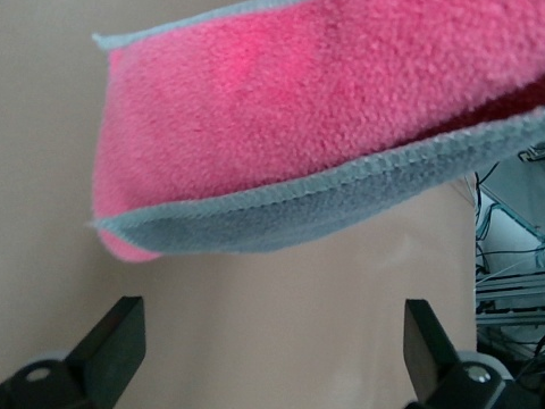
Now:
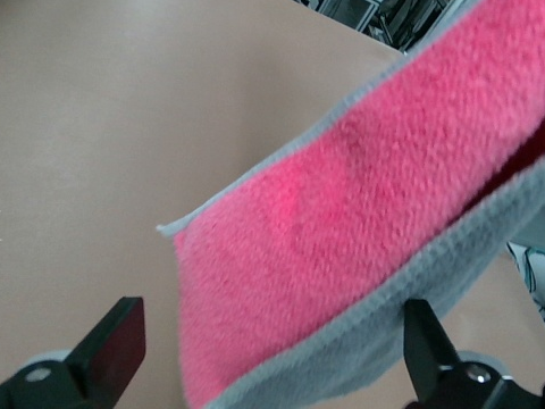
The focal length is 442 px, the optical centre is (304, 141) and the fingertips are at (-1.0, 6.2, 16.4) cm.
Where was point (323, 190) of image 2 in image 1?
[281, 63]
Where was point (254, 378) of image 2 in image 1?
[154, 214]
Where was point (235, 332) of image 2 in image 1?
[152, 171]
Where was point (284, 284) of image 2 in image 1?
[211, 145]
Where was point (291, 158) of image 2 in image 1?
[258, 15]
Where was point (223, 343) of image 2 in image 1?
[137, 177]
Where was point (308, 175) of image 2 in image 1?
[271, 41]
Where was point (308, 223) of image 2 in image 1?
[254, 92]
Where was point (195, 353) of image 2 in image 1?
[109, 176]
